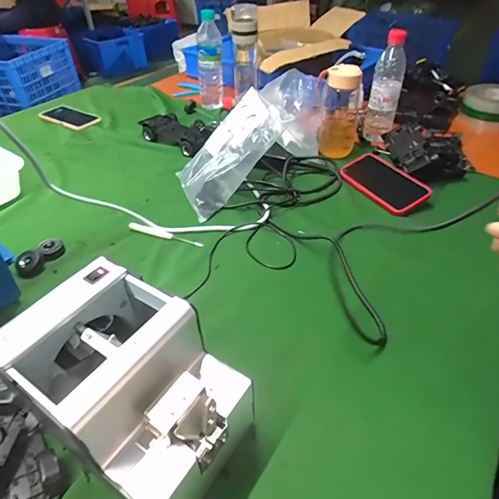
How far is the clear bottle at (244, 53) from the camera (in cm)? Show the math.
Opposite edges: (236, 4), (241, 98)
Real size across the line of sight ≈ 24.9 cm
Apparent size = √((241 − 236)² + (98 − 4)²) = 94 px
Focal length ≈ 370 px
Distance from the camera = focal length × real size / apparent size = 370 × 24.9 / 94 = 98.0 cm
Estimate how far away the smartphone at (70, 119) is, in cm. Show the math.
Opposite edges: (39, 114), (101, 120)
Real size across the line of sight ≈ 16.4 cm
Apparent size = √((101 − 39)² + (120 − 114)²) = 62 px
Distance from the camera = focal length × real size / apparent size = 370 × 16.4 / 62 = 97.9 cm
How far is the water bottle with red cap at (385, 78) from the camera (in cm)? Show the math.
Opposite edges: (399, 28), (373, 143)
Real size across the line of sight ≈ 25.7 cm
Apparent size = √((399 − 373)² + (143 − 28)²) = 118 px
Distance from the camera = focal length × real size / apparent size = 370 × 25.7 / 118 = 80.6 cm
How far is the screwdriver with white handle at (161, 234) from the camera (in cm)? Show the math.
Opposite edges: (128, 225), (203, 244)
Real size across the line of sight ≈ 12.6 cm
Apparent size = √((203 − 128)² + (244 − 225)²) = 77 px
Distance from the camera = focal length × real size / apparent size = 370 × 12.6 / 77 = 60.5 cm
